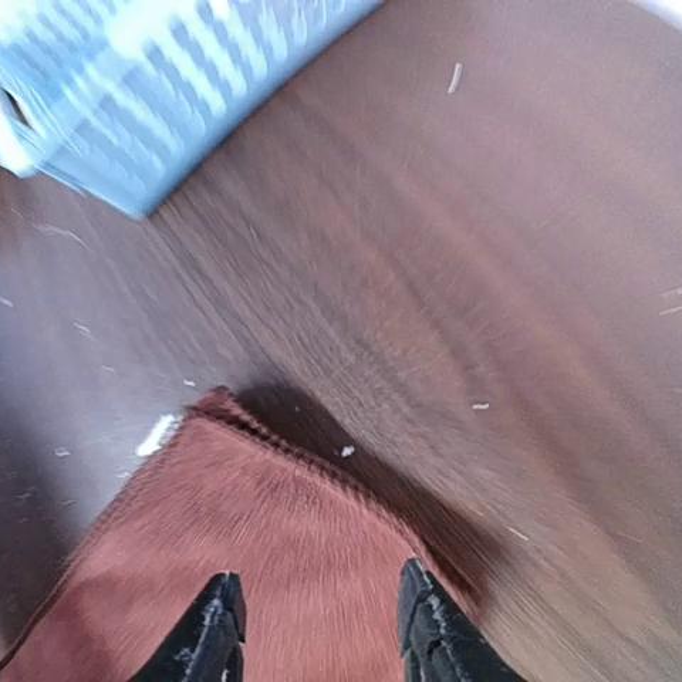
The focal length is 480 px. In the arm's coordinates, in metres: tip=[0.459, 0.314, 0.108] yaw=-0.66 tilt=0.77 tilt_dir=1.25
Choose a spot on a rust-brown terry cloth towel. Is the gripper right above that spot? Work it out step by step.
Rust-brown terry cloth towel: at (236, 500)
Where the gripper would land: (392, 545)
Gap right in the image ~ -0.065 m
Gap up in the image ~ 0.018 m
Image right, in the arm's axes = (cos(yaw), sin(yaw)) = (cos(-0.66), sin(-0.66)) = (0.790, -0.613)
Image up, in the arm's axes = (-sin(yaw), cos(yaw)) = (0.613, 0.790)
Move = gap right * image right + gap up * image up = -0.065 * (0.790, -0.613) + 0.018 * (0.613, 0.790) = (-0.040, 0.054) m
New position = tip + move = (0.459, 0.314) + (-0.040, 0.054) = (0.419, 0.368) m
Length of the move = sqrt((-0.040)**2 + 0.054**2) = 0.067 m
Lined up (within 0.02 m)? 0.067 >= 0.02, so no
